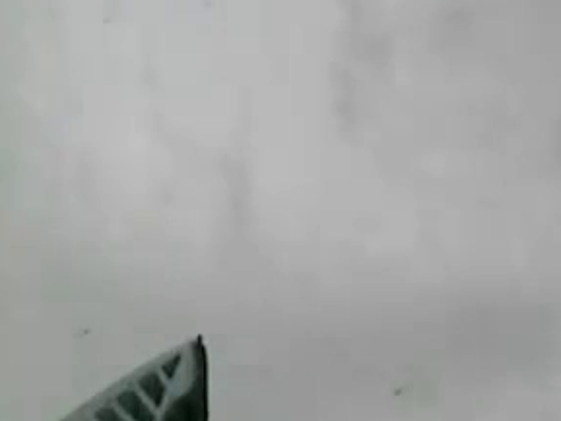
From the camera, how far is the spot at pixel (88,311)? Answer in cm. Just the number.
15.8

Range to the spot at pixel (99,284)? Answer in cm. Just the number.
15.7

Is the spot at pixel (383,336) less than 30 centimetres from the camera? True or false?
true

